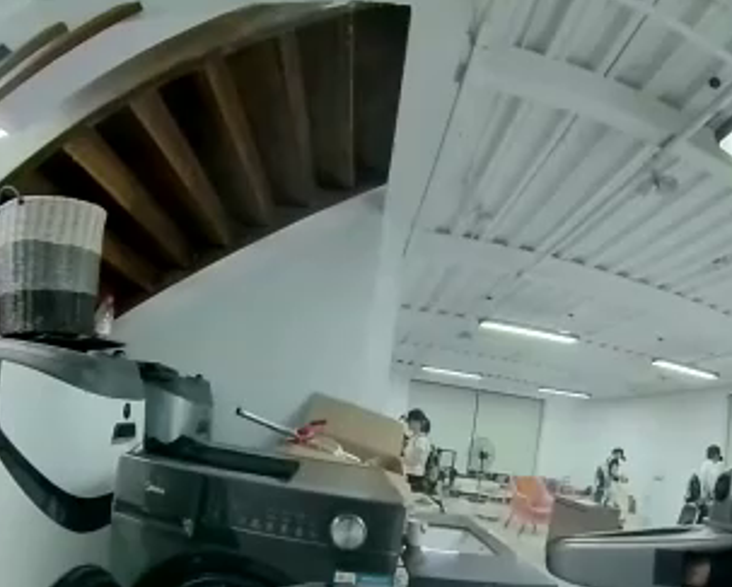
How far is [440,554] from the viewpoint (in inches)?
44.82

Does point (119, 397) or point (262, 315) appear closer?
point (119, 397)

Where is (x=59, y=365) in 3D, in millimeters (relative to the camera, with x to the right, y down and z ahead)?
(-809, 142, 766)

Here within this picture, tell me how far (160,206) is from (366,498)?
70.19 inches

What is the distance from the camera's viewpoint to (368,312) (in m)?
2.28

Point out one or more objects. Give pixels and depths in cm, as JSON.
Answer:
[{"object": "machine", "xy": [259, 515], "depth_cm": 55.5}]

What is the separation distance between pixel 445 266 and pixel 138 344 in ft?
8.91

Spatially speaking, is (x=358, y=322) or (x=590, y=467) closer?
(x=358, y=322)

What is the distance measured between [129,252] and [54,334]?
1.06 metres

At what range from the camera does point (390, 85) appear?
1.80 meters

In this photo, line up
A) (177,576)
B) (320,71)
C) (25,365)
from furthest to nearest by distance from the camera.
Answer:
(320,71) > (25,365) > (177,576)

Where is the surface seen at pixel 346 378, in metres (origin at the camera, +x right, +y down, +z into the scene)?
(-0.112, 0.499, 2.140)

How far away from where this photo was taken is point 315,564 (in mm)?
530

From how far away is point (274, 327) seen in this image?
2.14m

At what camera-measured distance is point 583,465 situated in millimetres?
5200

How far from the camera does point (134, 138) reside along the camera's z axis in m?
1.30

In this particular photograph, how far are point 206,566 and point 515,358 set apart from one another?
5751 millimetres

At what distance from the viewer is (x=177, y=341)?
2.02 m
